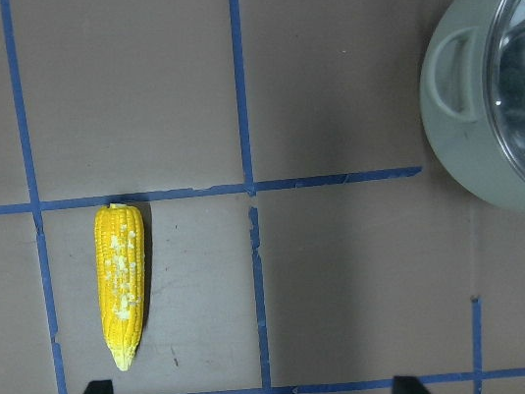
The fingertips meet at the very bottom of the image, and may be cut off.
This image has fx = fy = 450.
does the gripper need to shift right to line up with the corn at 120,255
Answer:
no
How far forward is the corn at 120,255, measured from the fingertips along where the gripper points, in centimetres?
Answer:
30.1 cm
